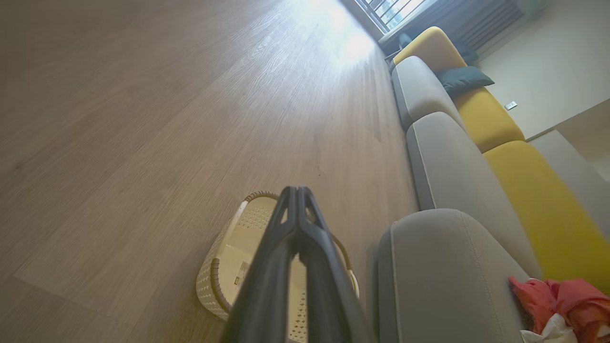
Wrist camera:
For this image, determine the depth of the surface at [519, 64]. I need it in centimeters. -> 245.8
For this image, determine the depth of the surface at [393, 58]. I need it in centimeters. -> 277.1
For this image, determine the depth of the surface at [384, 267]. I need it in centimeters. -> 74.6
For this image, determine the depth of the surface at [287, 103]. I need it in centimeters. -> 99.9
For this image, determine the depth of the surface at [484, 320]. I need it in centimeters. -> 47.7
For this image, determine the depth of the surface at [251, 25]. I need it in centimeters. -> 114.1
